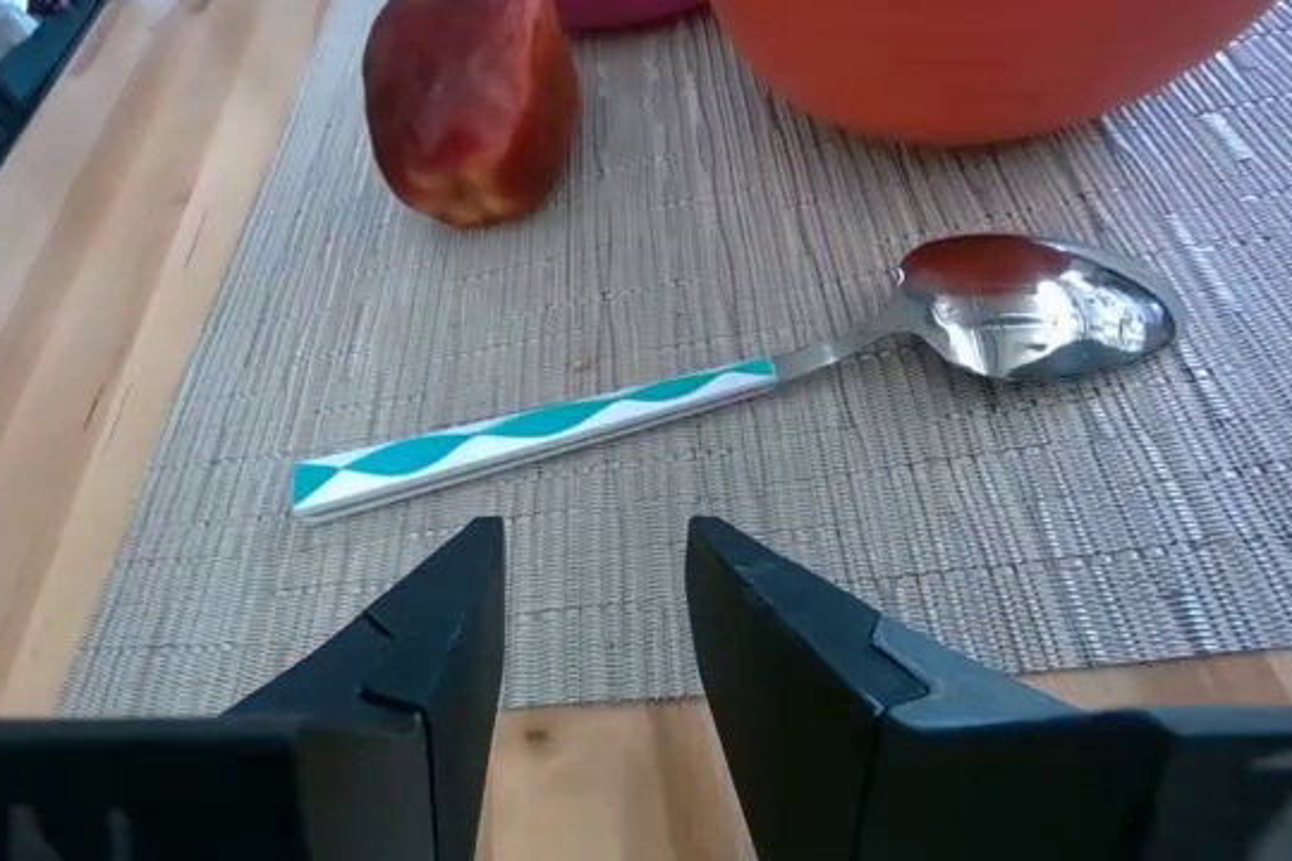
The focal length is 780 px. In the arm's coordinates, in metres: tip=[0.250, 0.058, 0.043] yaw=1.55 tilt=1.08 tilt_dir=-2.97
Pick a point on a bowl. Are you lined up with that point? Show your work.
Bowl: pixel (917, 70)
Spot straight below the gripper: (685, 693)
Offset right in the picture ≈ 0.072 m
Offset up in the picture ≈ 0.107 m
Picture right, in the arm's axes = (cos(yaw), sin(yaw)) = (cos(1.55), sin(1.55)) = (0.021, 1.000)
Picture up, in the arm's axes = (-sin(yaw), cos(yaw)) = (-1.000, 0.021)
Move = offset right · picture right + offset up · picture up = 0.072 · (0.021, 1.000) + 0.107 · (-1.000, 0.021) = (-0.105, 0.074) m
Goal = tip + move = (0.250, 0.058) + (-0.105, 0.074) = (0.145, 0.132) m
Distance to move = √((-0.105)² + 0.074²) = 0.128 m
Lined up (within 0.02 m)? 0.128 ≥ 0.02, so no
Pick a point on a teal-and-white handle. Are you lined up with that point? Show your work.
Teal-and-white handle: pixel (369, 477)
Spot straight below the gripper: (685, 693)
Offset right in the picture ≈ -0.067 m
Offset up in the picture ≈ 0.056 m
Picture right, in the arm's axes = (cos(yaw), sin(yaw)) = (cos(1.55), sin(1.55)) = (0.021, 1.000)
Picture up, in the arm's axes = (-sin(yaw), cos(yaw)) = (-1.000, 0.021)
Move = offset right · picture right + offset up · picture up = -0.067 · (0.021, 1.000) + 0.056 · (-1.000, 0.021) = (-0.057, -0.066) m
Goal = tip + move = (0.250, 0.058) + (-0.057, -0.066) = (0.193, -0.008) m
Distance to move = √((-0.057)² + (-0.066)²) = 0.087 m
Lined up (within 0.02 m)? 0.087 ≥ 0.02, so no
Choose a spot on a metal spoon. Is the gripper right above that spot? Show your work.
Metal spoon: pixel (1034, 309)
Spot straight below the gripper: (685, 693)
Offset right in the picture ≈ 0.084 m
Offset up in the picture ≈ 0.066 m
Picture right, in the arm's axes = (cos(yaw), sin(yaw)) = (cos(1.55), sin(1.55)) = (0.021, 1.000)
Picture up, in the arm's axes = (-sin(yaw), cos(yaw)) = (-1.000, 0.021)
Move = offset right · picture right + offset up · picture up = 0.084 · (0.021, 1.000) + 0.066 · (-1.000, 0.021) = (-0.064, 0.085) m
Goal = tip + move = (0.250, 0.058) + (-0.064, 0.085) = (0.186, 0.143) m
Distance to move = √((-0.064)² + 0.085²) = 0.106 m
Lined up (within 0.02 m)? 0.106 ≥ 0.02, so no
